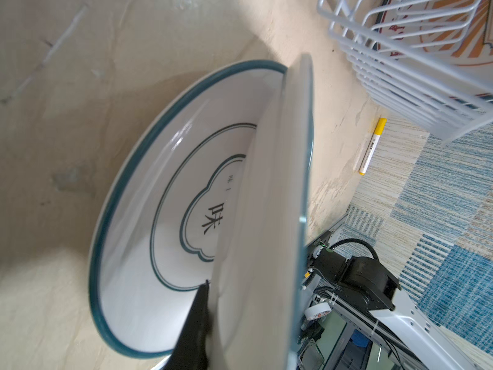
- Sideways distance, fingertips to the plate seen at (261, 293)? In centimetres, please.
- About 1.2 cm right.
